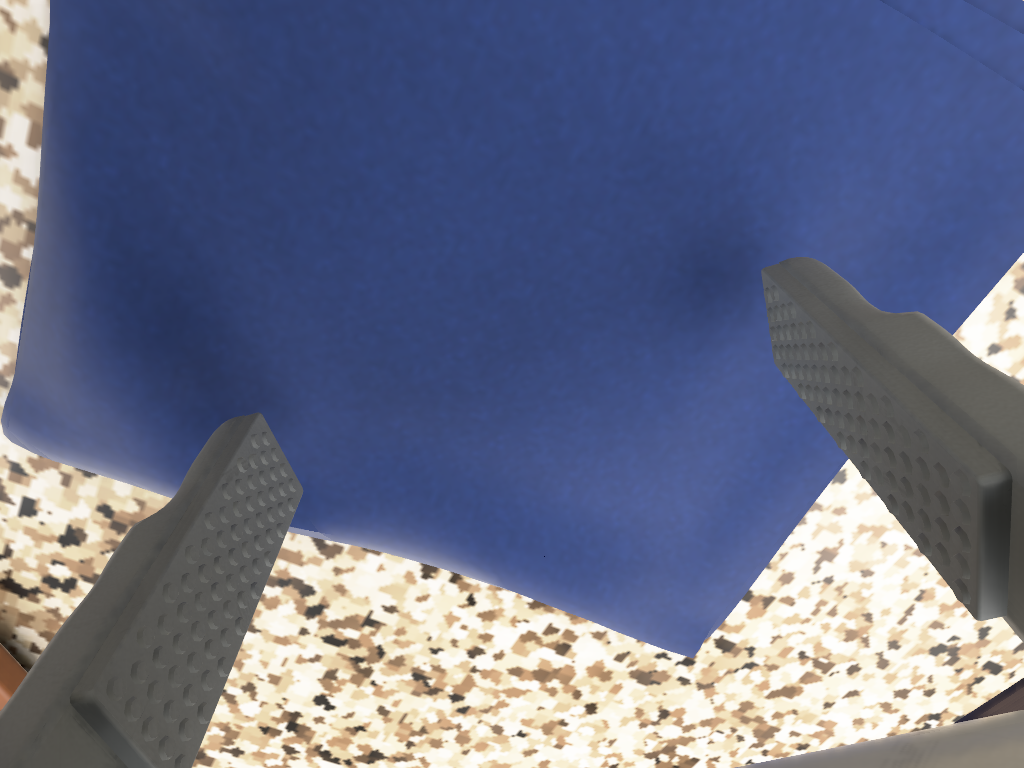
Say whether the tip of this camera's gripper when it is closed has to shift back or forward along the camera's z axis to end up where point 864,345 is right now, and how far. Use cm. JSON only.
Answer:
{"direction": "back", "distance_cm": 4.5}

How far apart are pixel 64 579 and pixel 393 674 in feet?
0.32

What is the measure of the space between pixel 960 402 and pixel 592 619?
133 millimetres

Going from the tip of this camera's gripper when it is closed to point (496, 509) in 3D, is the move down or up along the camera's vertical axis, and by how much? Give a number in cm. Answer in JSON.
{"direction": "down", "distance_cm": 3.2}

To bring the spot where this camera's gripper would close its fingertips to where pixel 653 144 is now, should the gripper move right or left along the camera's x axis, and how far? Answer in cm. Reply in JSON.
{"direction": "right", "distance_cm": 2.8}

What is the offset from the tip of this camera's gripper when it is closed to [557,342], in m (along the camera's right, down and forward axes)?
(0.010, -0.011, 0.016)

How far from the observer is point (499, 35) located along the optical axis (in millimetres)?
132

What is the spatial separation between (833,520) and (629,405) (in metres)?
0.07

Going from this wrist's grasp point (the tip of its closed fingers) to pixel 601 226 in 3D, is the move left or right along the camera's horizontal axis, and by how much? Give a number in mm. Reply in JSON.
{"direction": "right", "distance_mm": 19}

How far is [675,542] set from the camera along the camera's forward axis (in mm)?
192

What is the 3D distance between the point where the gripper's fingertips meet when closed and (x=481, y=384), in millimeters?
22

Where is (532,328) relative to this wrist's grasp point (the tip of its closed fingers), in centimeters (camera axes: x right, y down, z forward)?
(0.4, -1.4, 1.4)

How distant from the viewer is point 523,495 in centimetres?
18.2

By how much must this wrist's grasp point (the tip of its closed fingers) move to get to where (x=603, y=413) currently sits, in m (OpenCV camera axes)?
(0.022, 0.006, 0.026)

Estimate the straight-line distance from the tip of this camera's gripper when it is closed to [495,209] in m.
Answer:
0.04

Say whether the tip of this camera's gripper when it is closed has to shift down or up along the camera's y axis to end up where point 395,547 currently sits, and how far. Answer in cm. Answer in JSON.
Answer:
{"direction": "down", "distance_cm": 4.3}

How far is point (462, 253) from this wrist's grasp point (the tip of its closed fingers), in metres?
0.03

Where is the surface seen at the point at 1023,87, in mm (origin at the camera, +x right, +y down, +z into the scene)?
(101, -58, 138)

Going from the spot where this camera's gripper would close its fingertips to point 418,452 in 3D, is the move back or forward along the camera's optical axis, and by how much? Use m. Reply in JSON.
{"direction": "forward", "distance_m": 0.029}

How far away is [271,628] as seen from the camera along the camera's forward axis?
0.685 ft
